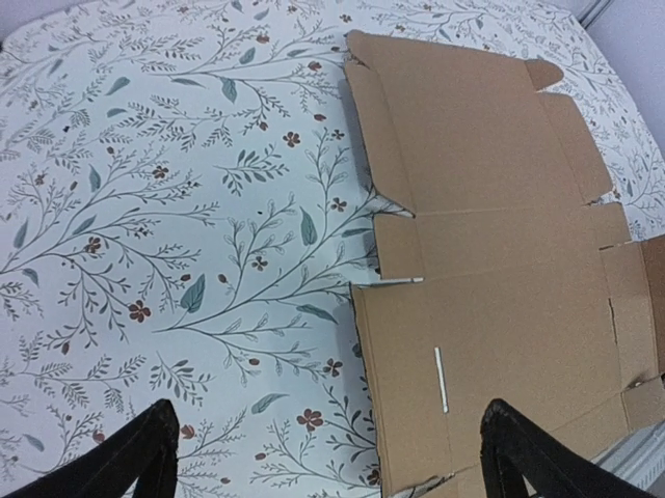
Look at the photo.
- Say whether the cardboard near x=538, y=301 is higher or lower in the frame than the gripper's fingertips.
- higher
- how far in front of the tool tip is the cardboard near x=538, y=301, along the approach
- 204 mm
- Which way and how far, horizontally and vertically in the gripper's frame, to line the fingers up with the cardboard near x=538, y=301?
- right 215 mm; down 101 mm
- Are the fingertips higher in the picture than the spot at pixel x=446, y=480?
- yes
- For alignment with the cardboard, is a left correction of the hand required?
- no
